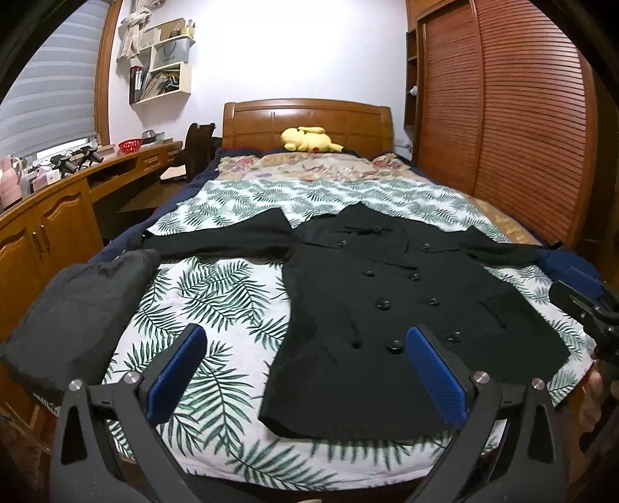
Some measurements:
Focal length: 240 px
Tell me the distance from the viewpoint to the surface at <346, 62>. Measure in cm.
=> 151.8 cm
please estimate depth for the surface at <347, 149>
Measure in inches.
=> 65.8 in
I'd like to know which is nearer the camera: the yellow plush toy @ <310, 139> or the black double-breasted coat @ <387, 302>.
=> the black double-breasted coat
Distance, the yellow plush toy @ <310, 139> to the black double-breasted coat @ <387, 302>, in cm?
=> 155.6 cm
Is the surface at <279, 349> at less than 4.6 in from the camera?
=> no
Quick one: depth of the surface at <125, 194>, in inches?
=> 44.7 in
